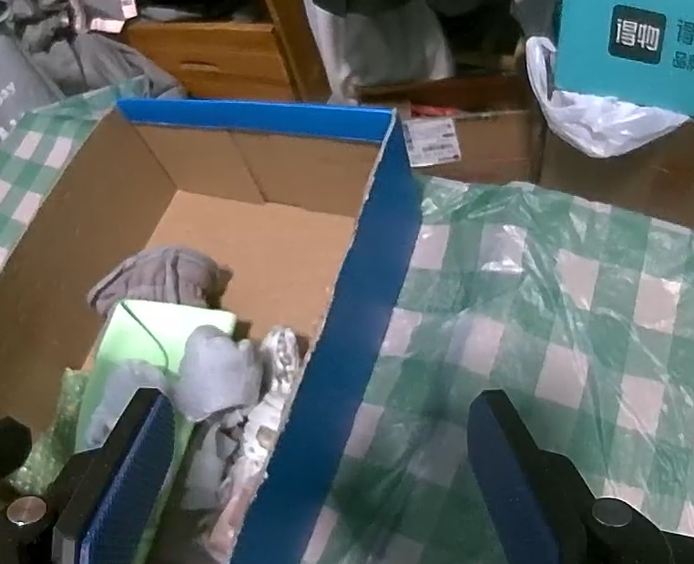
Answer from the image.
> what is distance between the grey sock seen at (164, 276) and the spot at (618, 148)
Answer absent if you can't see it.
Close to 425 millimeters.
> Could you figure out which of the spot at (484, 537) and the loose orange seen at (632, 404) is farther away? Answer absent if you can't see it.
absent
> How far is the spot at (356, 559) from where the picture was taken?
It's about 286 millimeters away.
